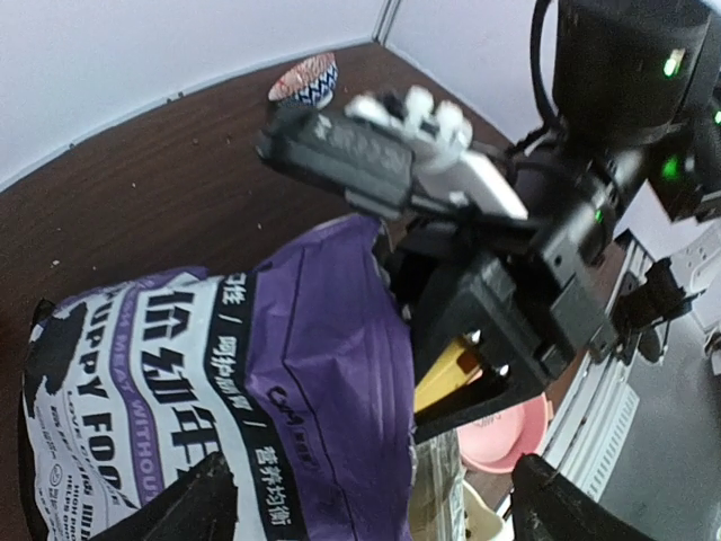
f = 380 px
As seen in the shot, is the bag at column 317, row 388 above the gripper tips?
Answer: yes
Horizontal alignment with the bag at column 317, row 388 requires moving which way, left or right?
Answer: left
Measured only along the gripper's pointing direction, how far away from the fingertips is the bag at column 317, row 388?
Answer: about 3.6 centimetres
